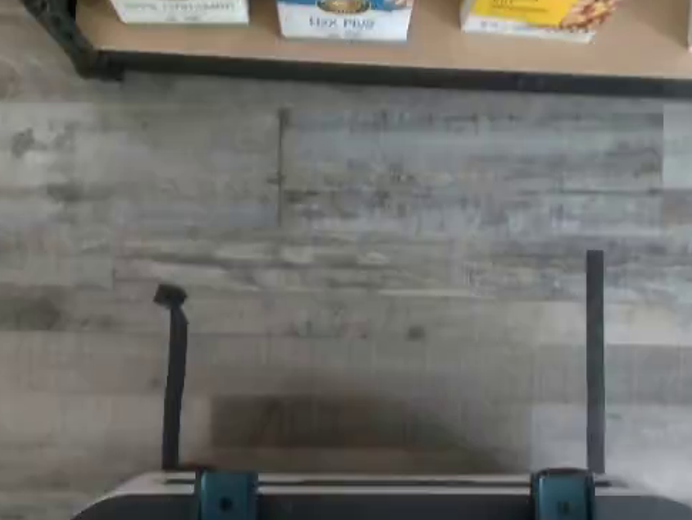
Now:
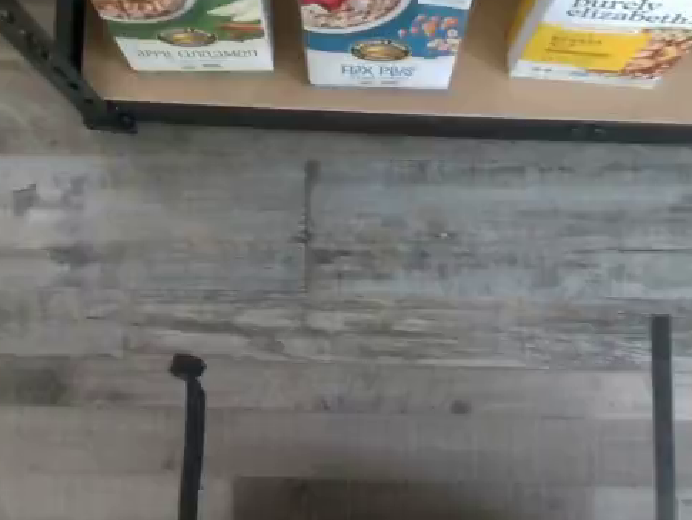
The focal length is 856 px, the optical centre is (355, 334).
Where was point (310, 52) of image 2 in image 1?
[281, 5]
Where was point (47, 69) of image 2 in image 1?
[45, 19]
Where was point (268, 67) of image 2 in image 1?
[244, 20]
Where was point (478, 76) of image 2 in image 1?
[433, 29]
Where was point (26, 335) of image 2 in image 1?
[24, 266]
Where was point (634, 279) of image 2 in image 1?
[572, 218]
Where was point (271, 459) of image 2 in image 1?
[247, 379]
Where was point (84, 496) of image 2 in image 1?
[78, 411]
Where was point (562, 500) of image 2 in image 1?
[507, 415]
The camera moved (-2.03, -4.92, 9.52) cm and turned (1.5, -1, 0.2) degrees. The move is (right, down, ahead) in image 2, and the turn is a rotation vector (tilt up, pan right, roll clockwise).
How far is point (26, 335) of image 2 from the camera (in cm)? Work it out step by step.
Match in image 1: (24, 266)
Lens distortion: small
Corrected for the turn = (24, 266) rotated by (-1.5, 1, -0.2) degrees = (41, 290)
Parallax in y = 290 − 335 = -45 px
Pixels from centre = 290 − 334 = -44 px
Depth = (focal length × move down − pixels from centre × move ahead) ÷ parallax = (856 × (-4.92) − (-44) × 9.52) ÷ (-45) = (-4211.52 − (-418.88)) ÷ (-45) = -3792.64 ÷ (-45) = 84.3 cm
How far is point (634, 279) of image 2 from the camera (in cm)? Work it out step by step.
Match in image 1: (572, 218)
Lens distortion: small
Corrected for the turn = (572, 218) rotated by (-1.5, 1, -0.2) degrees = (587, 239)
Parallax in x = 587 − 634 = -47 px
Pixels from centre = 587 − 355 = 232 px
Depth = (focal length × move right − pixels from centre × move ahead) ÷ parallax = (856 × (-2.03) − 232 × 9.52) ÷ (-47) = (-1737.68 − 2208.64) ÷ (-47) = -3946.32 ÷ (-47) = 84.0 cm
